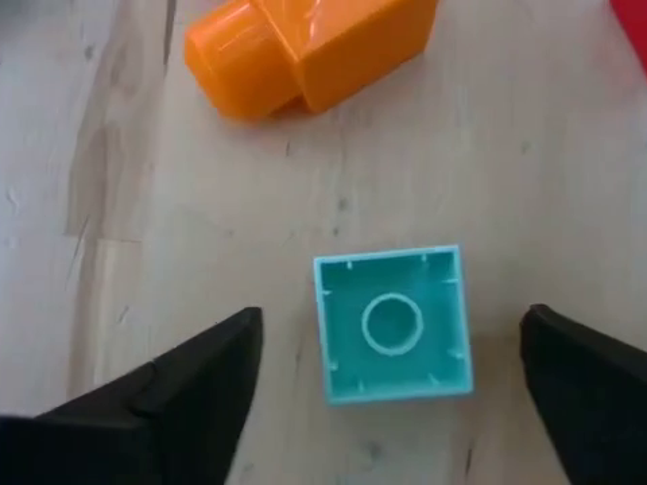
Question: what is distance of the surface at (179, 31) to the camera
(Unit: inches) Leave out the unit.
Answer: 5.1

Question: In this image, is the surface at (130, 430) over 4 in away from the camera? Reply YES or NO.
Answer: NO

Question: In this photo, does the surface at (395, 414) lie less than 6 in from the point the shot was taken from? Reply YES or NO.
Answer: YES

Question: Tell me the distance from the viewpoint to the surface at (109, 34). (Unit: inches) Leave out the unit.
Answer: 5.1

Question: Estimate how far the surface at (574, 441) lies from the surface at (179, 31) in the physical scene. (Unit: inches) Leave out the unit.
Answer: 5.6

